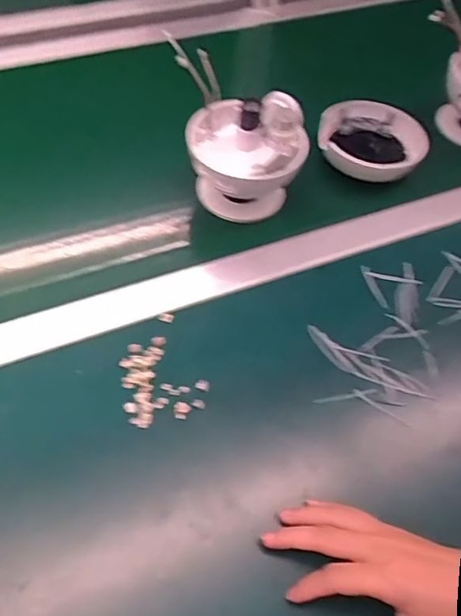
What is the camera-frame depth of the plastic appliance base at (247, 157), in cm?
54.3
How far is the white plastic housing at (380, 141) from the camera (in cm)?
61.8
